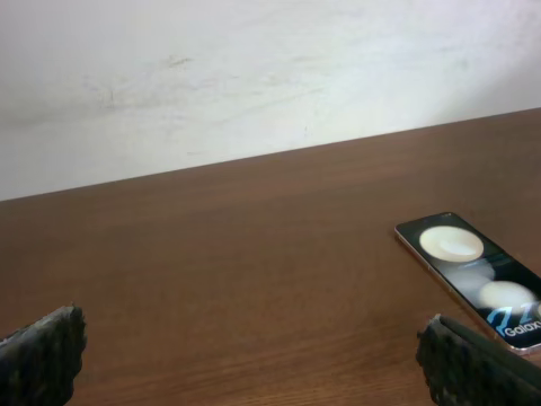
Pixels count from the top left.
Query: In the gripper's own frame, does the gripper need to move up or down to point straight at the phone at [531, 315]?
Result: down
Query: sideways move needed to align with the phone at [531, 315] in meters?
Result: right 0.207
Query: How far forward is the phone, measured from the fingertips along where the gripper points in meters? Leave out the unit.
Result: 0.140
